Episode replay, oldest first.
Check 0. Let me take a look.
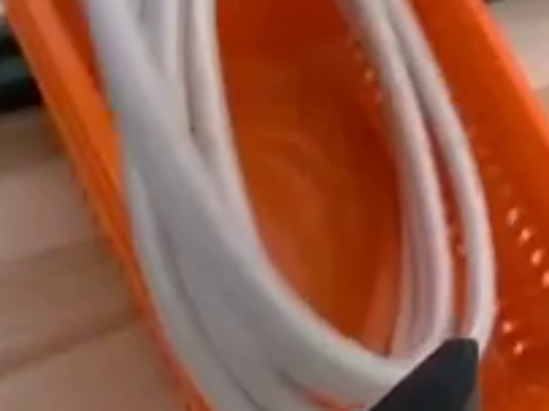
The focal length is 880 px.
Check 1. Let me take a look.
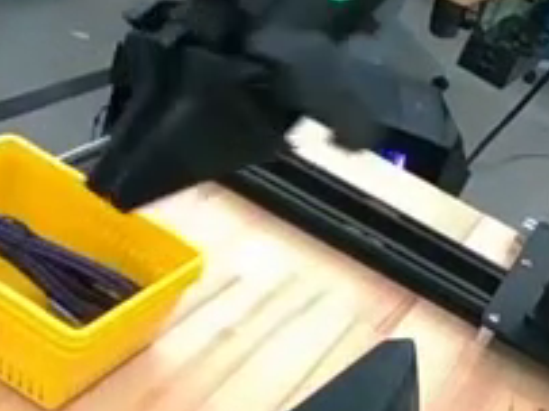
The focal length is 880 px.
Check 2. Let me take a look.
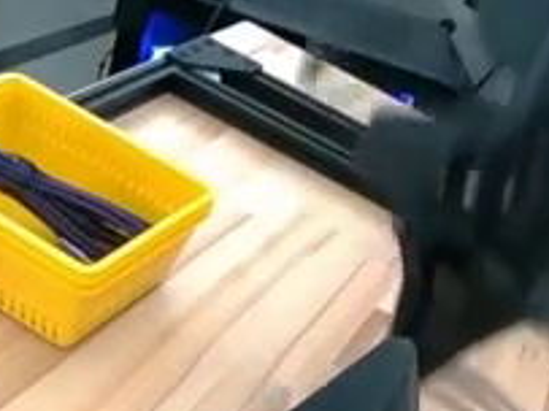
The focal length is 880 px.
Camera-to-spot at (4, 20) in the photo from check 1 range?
2874mm
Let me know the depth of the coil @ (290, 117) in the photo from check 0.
277mm
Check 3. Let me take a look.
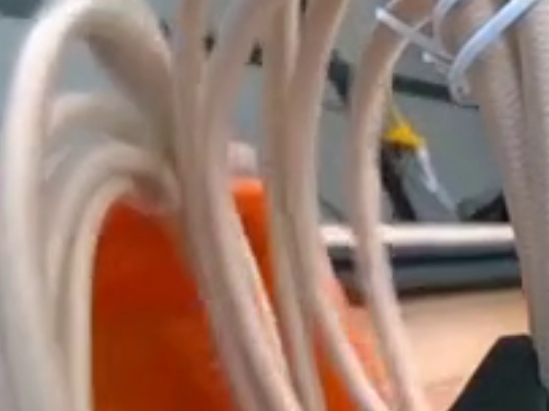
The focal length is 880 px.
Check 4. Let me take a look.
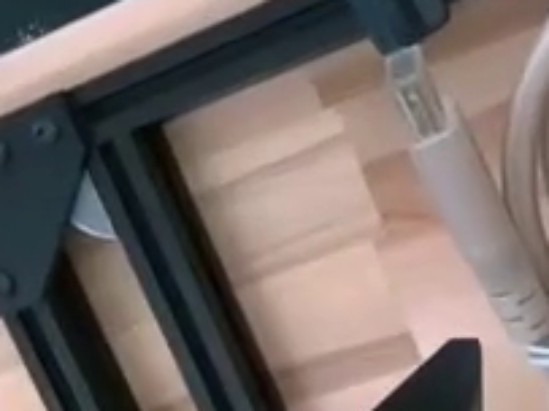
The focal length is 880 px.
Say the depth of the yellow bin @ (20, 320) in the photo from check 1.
479mm
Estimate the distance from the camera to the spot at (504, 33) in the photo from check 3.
92mm
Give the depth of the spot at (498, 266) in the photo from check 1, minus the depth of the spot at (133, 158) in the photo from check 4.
439mm
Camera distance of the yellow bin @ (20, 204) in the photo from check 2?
520mm
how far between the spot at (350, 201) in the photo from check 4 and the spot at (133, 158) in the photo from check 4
71mm
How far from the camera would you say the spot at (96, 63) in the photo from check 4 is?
315mm
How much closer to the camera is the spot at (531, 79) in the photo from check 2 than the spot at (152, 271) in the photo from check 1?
249mm
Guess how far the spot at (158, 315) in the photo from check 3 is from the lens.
292mm
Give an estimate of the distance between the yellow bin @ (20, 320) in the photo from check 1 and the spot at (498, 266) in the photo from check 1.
411mm
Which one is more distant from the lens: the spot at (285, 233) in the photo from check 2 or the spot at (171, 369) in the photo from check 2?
the spot at (285, 233) in the photo from check 2
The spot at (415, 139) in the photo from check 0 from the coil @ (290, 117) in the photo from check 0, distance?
62mm
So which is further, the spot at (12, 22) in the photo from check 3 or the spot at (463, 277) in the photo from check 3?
the spot at (12, 22) in the photo from check 3
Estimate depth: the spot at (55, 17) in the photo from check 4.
726mm
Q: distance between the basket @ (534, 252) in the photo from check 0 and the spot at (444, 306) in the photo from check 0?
46mm
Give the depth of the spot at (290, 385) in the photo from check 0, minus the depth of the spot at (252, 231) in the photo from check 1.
-542mm
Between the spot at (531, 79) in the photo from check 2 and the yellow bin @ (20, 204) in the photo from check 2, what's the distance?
312mm
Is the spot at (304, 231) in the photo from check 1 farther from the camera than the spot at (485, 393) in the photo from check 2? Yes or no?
yes
